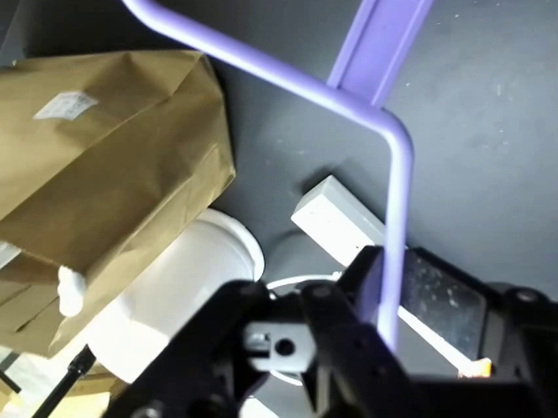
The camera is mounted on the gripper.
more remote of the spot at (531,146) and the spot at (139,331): spot at (139,331)
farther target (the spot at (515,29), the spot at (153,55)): spot at (153,55)
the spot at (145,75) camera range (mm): 425
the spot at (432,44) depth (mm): 377
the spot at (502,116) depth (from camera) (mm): 390
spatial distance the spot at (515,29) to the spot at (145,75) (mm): 300
